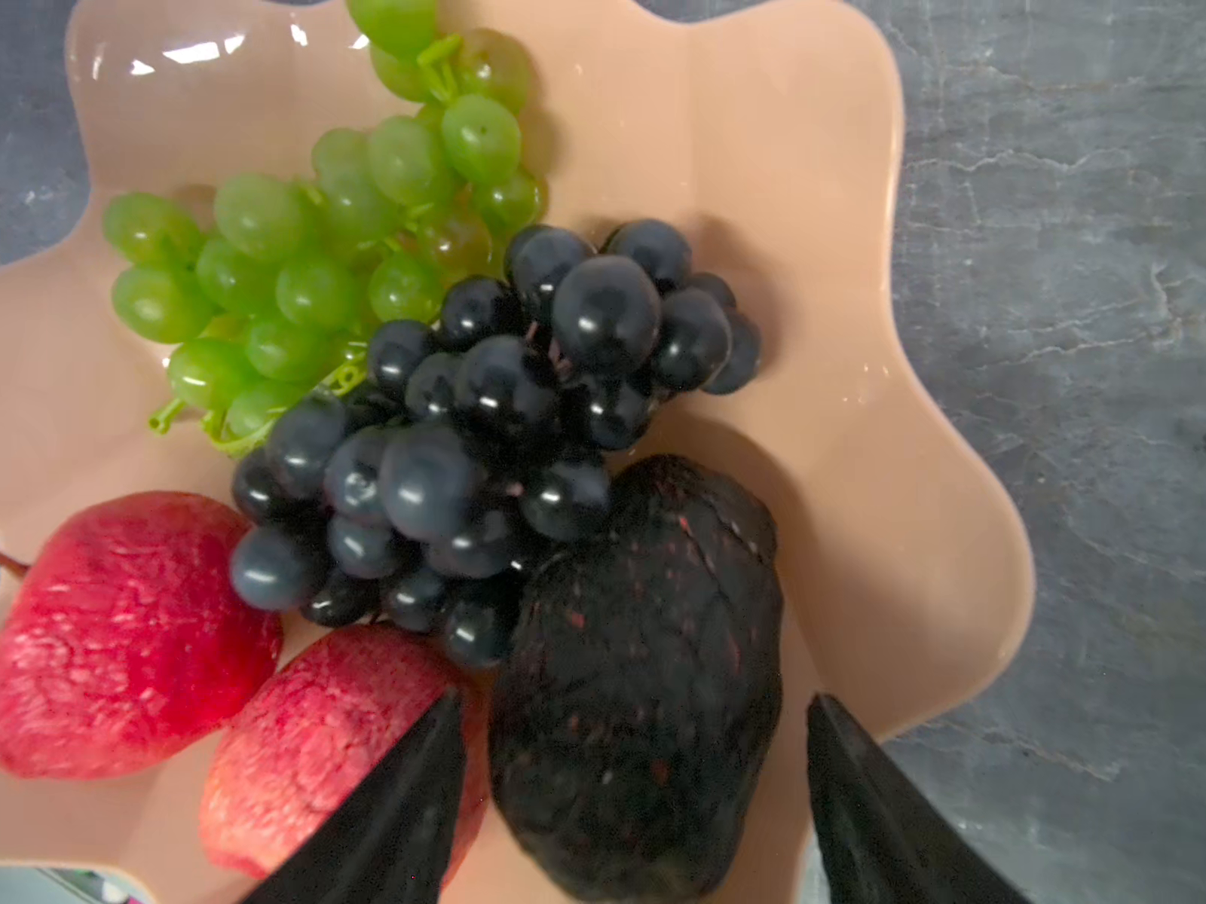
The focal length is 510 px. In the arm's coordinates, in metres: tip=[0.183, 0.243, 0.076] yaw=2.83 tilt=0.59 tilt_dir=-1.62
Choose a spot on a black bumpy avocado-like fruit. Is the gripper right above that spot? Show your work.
Black bumpy avocado-like fruit: at (638, 685)
Going straight down, the gripper lands at: (625, 725)
Gap right in the image ~ 0.004 m
Gap up in the image ~ 0.011 m
Image right, in the arm's axes = (cos(yaw), sin(yaw)) = (cos(2.83), sin(2.83)) = (-0.952, 0.307)
Image up, in the arm's axes = (-sin(yaw), cos(yaw)) = (-0.307, -0.952)
Move = gap right * image right + gap up * image up = 0.004 * (-0.952, 0.307) + 0.011 * (-0.307, -0.952) = (-0.007, -0.009) m
Goal = tip + move = (0.183, 0.243) + (-0.007, -0.009) = (0.176, 0.234) m
Distance to move = sqrt((-0.007)**2 + (-0.009)**2) = 0.011 m
Lined up (within 0.02 m)? 0.011 < 0.02, so yes
